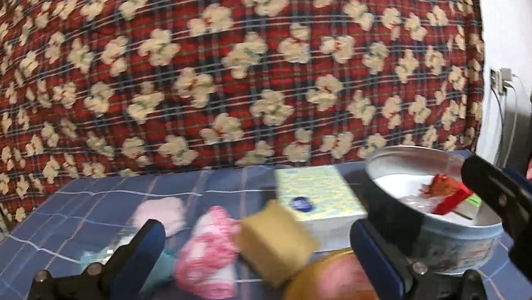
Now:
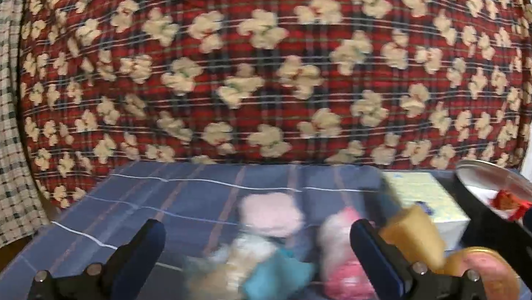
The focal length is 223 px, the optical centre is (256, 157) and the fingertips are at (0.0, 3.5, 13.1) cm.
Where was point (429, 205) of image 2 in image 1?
[312, 200]
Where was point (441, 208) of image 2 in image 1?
[327, 203]
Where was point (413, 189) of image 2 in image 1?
[301, 185]
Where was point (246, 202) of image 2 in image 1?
[140, 207]
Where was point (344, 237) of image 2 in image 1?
[199, 235]
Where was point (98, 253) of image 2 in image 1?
[35, 255]
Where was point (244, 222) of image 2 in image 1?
[134, 224]
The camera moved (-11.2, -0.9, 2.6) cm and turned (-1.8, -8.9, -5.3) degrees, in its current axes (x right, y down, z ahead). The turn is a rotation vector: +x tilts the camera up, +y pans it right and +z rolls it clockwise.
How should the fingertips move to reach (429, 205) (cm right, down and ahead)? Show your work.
Same point in image 1: (312, 200)
Lens distortion: too large to triangulate
Depth by eye ≈ 20.2 cm
Right of the camera ≈ 20.5 cm
Down from the camera ≈ 5.7 cm
From the fingertips = (right, down, depth) − fingertips = (20.5, 5.7, 20.2) − (0.0, 3.5, 13.1) = (20.5, 2.2, 7.1) cm
Would the fingertips close on that exact spot? no
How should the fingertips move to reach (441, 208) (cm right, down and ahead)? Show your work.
Same point in image 1: (327, 203)
Lens distortion: too large to triangulate
Depth by eye ≈ 19.1 cm
Right of the camera ≈ 21.8 cm
Down from the camera ≈ 6.1 cm
From the fingertips = (right, down, depth) − fingertips = (21.8, 6.1, 19.1) − (0.0, 3.5, 13.1) = (21.8, 2.6, 6.0) cm
Would the fingertips close on that exact spot? no
